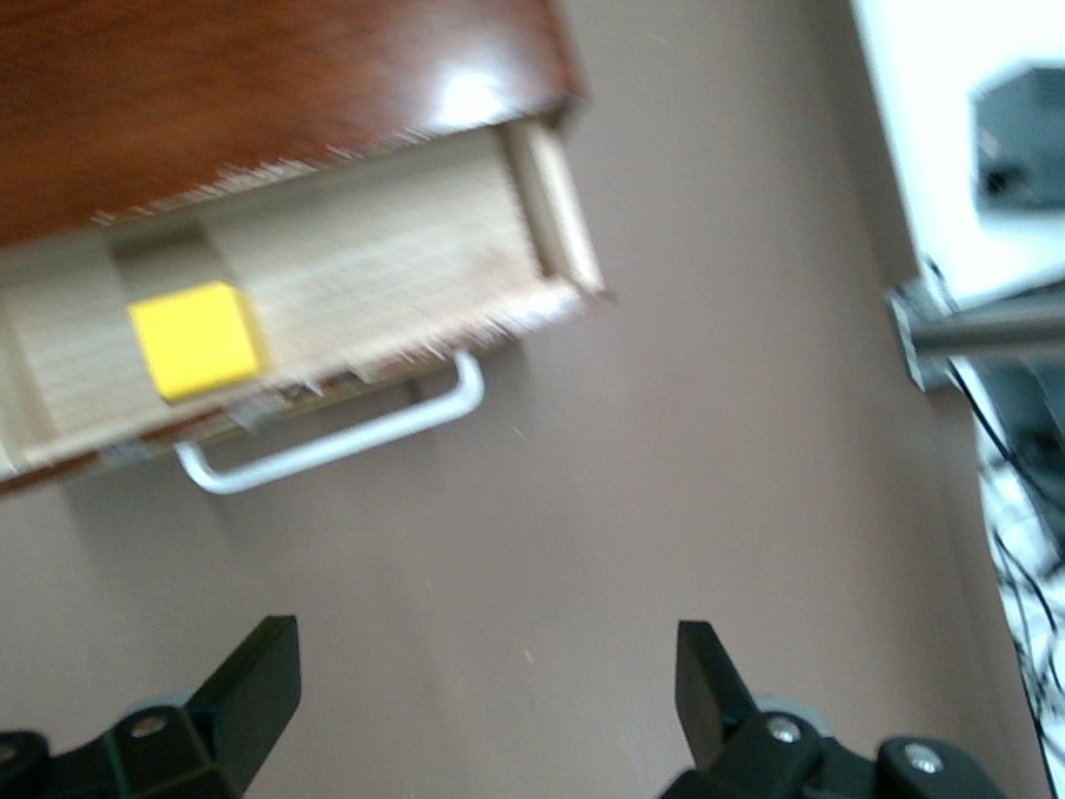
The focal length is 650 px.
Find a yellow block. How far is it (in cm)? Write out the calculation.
Location: (197, 333)
Edges: (183, 289), (213, 388)
Size in the image = √((213 - 183)² + (388 - 289)²) = 103 px
True size ≈ 5.2 cm
Distance = focal length × true size / size in the image = 650 × 5.2 / 103 = 32.8 cm
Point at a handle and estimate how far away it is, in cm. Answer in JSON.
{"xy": [460, 400], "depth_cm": 37.1}
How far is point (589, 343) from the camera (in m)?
0.55
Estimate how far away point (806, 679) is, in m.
0.59
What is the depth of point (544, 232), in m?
0.39
